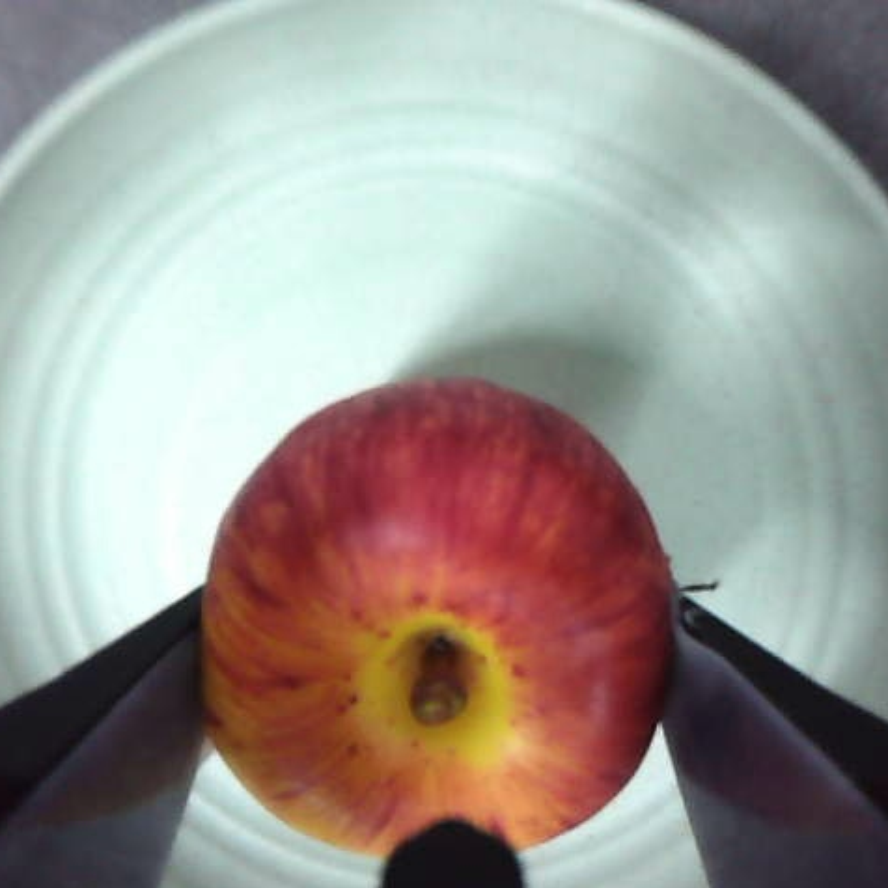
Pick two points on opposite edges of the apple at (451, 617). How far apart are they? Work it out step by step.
True size: about 6.1 cm
Opposite edges: (204, 625), (668, 610)
Size in the image = sqrt((668 - 204)^2 + (625 - 610)^2) = 464 px
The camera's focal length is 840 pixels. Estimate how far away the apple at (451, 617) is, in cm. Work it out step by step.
Depth = focal length * true size / size in the image = 840 * 6.1 / 464 = 11.0 cm
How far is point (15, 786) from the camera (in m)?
0.09
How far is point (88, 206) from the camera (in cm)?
15.7
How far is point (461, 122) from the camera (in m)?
0.15
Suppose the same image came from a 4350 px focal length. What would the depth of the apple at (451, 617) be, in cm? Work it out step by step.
Depth = focal length * true size / size in the image = 4350 * 6.1 / 464 = 57.2 cm
